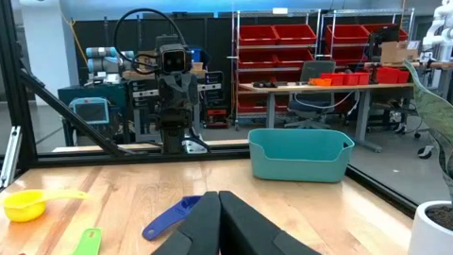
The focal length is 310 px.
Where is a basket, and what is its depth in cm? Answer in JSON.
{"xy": [293, 144], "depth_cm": 69.8}
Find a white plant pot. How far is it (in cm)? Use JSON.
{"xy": [442, 247], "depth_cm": 31.0}
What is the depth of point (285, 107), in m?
4.178
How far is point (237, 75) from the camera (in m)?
4.466
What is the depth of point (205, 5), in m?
4.678
